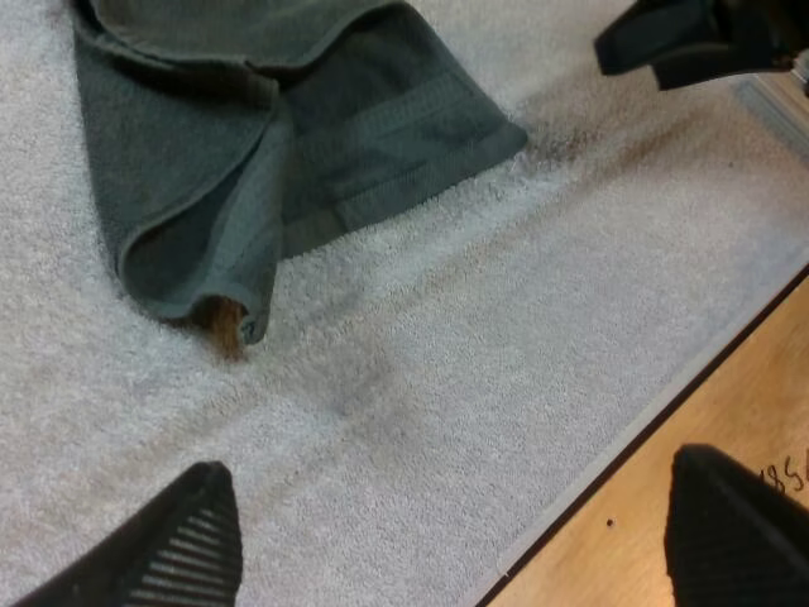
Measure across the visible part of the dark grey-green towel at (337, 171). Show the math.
Real size: about 21.4 cm
Endpoints: (91, 171), (475, 171)
Apparent size = 475 - 91 = 384 px
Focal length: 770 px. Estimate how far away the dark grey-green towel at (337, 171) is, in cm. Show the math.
Distance = focal length * real size / apparent size = 770 * 21.4 / 384 = 42.9 cm
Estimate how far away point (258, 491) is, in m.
0.352
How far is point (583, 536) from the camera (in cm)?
38.5
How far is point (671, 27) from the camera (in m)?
0.393
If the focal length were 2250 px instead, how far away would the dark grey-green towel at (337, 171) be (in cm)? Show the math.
Distance = focal length * real size / apparent size = 2250 * 21.4 / 384 = 125.4 cm
